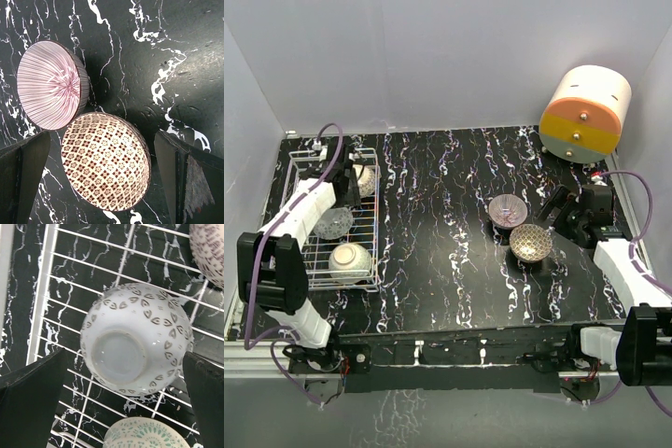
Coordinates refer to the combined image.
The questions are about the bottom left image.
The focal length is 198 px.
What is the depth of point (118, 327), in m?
0.155
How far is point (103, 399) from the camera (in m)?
0.297
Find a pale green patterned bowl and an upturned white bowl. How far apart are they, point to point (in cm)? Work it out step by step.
Pale green patterned bowl: at (145, 435), depth ≈ 20.6 cm
Upturned white bowl: at (135, 340), depth ≈ 15.4 cm
Offset in the image plane ≈ 10.4 cm
Depth offset = 20.6 − 15.4 = 5.2 cm
Straight-line distance = √(offset in the image plane² + depth offset²) = √(10.4² + 5.2²) = 11.6 cm
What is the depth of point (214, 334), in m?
0.230
